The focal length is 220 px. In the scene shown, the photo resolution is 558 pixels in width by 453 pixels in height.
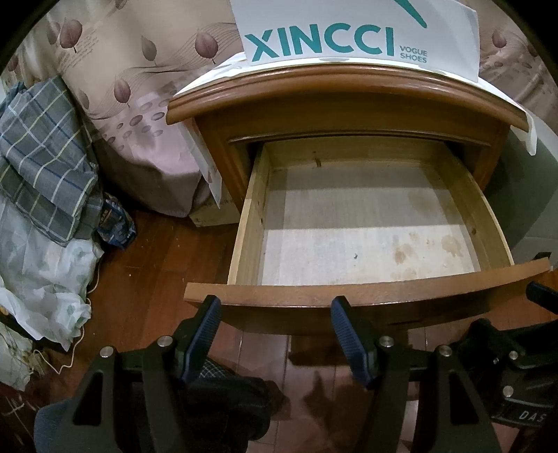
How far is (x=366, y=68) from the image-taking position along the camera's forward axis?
0.433 feet

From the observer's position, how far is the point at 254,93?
0.161 metres

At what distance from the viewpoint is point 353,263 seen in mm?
270

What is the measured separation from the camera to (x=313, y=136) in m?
0.332

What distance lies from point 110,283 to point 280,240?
808 millimetres

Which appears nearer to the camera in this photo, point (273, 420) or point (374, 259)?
point (374, 259)

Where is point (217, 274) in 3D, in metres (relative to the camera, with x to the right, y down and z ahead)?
(-0.170, 0.101, 0.608)

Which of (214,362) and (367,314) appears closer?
(367,314)

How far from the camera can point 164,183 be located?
572 millimetres

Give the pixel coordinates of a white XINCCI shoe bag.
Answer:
[356,35]

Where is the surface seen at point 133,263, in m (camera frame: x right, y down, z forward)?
(-0.562, 0.093, 0.713)

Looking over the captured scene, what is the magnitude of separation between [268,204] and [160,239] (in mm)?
588

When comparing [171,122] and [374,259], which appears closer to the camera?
[171,122]

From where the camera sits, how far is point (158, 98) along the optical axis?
44.3cm

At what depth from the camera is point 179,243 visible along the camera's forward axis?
71.3cm

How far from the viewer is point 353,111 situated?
7.53 inches

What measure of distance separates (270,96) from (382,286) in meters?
0.181

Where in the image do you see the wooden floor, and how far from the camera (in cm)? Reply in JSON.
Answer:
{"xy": [146, 278], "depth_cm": 65.6}

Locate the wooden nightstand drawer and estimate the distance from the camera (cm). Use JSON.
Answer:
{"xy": [366, 296], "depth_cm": 12.4}

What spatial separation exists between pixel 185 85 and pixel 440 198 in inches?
25.80
